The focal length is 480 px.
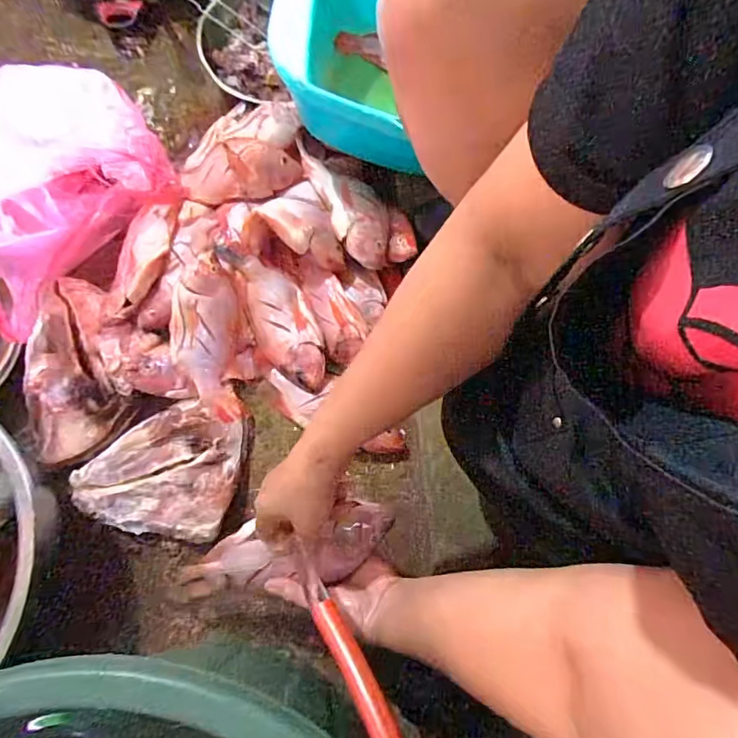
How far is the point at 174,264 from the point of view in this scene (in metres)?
0.602

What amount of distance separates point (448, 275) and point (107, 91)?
60.3 centimetres

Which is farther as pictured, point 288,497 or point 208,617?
point 208,617

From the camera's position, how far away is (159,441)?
57.3 cm

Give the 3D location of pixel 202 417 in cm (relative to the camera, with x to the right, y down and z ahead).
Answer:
(-20.2, 5.9, 58.5)

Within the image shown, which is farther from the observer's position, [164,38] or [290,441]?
[164,38]

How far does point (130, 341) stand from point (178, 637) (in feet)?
1.150

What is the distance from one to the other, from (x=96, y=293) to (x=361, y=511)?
452mm

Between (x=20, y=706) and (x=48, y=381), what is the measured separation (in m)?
0.404

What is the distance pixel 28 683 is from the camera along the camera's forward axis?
0.282 meters

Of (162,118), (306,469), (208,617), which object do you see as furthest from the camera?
(162,118)

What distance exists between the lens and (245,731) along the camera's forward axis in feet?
0.903

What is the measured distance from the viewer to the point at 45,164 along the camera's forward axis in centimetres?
63.8

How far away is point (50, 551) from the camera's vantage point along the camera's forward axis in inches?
21.27

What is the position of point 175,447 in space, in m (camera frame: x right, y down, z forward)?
(-0.231, 0.093, 0.573)

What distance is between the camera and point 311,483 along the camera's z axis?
0.362 meters

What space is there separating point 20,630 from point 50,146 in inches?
22.93

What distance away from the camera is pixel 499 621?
304mm

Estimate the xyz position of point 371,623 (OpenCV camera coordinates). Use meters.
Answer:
(0.002, 0.220, 0.415)

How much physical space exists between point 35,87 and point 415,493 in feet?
2.291

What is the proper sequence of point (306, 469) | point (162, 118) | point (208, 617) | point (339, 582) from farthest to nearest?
point (162, 118) → point (208, 617) → point (339, 582) → point (306, 469)

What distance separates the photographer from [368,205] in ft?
2.036
